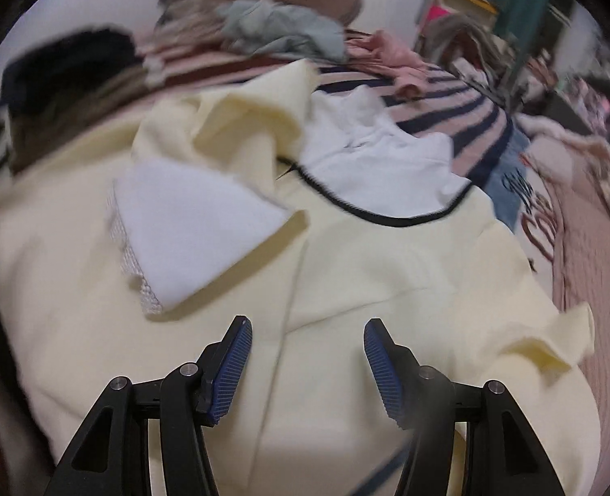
> How far away from the viewer does the point at (457, 115) sit (centimeters)? Leave out the unit.
42.6
> camera to the cream sweatshirt @ (393, 275) distance pls
Use centimeters. Leave out the unit.
16.3
> When you look at this picture and think about how far things are from the camera, which would you say is nearer, the point at (216, 292) or the point at (189, 131)?
point at (216, 292)
> Report the depth difference of the point at (413, 156) with respect to the point at (361, 243). Use centimeters. Leave out the unit.
6.6
